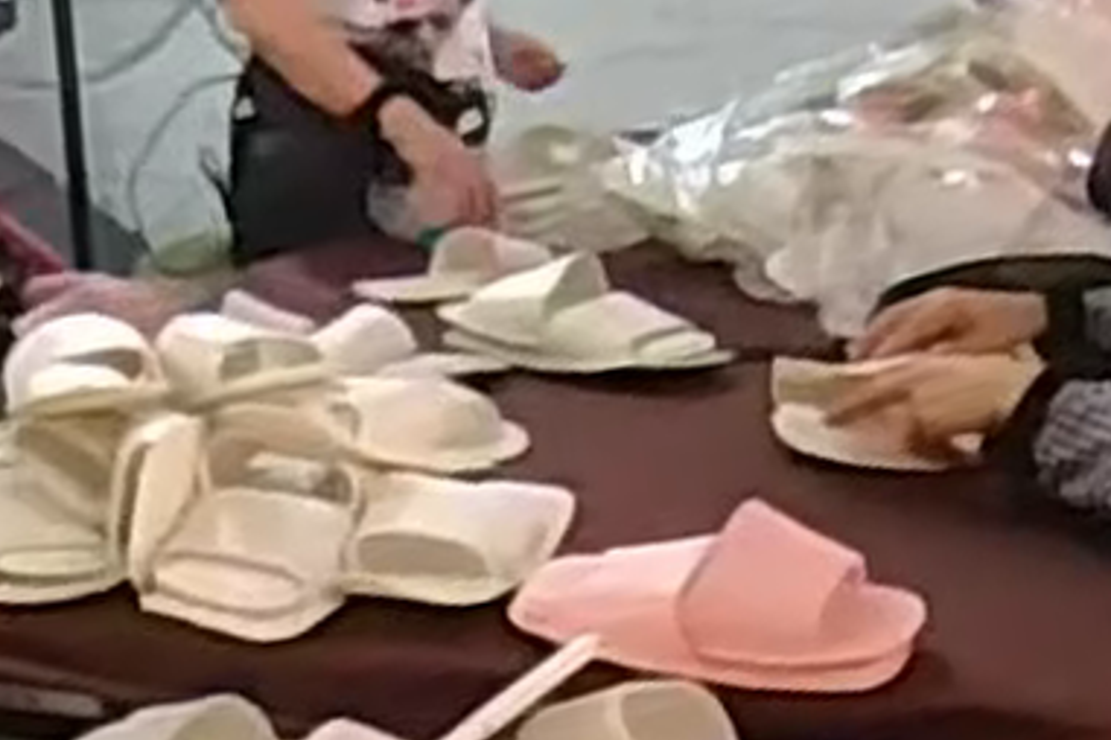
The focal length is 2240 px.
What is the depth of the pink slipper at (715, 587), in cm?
129.2
